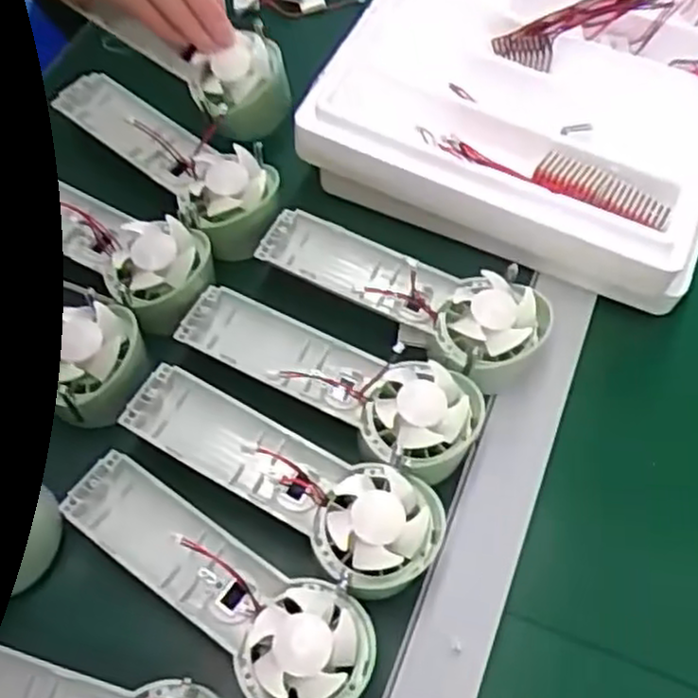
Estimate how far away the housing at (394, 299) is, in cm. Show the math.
Opposite edges: (280, 212), (531, 361)
True size ~ 17.3 cm
Apparent size = sqrt((531 - 280)**2 + (361 - 212)**2) = 292 px
Focal length ~ 750 px
Distance = focal length * true size / apparent size = 750 * 17.3 / 292 = 44.4 cm
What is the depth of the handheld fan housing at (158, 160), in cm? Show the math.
Opposite edges: (83, 74), (261, 239)
True size ~ 16.1 cm
Apparent size = sqrt((261 - 83)**2 + (239 - 74)**2) = 243 px
Distance = focal length * true size / apparent size = 750 * 16.1 / 243 = 49.7 cm
